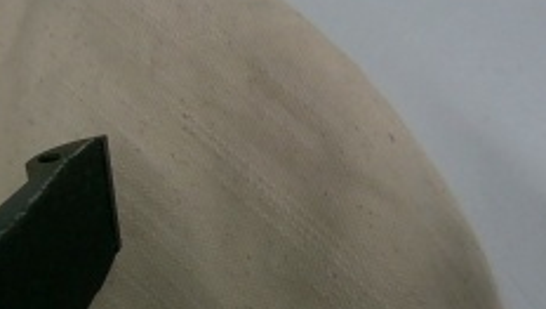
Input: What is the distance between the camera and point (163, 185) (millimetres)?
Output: ~95mm
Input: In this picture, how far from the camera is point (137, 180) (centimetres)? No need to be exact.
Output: ~9cm
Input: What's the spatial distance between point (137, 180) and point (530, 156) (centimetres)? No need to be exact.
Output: ~11cm
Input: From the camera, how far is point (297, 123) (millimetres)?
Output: ~97mm
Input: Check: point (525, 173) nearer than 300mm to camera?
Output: Yes
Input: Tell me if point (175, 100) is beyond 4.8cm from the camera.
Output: Yes
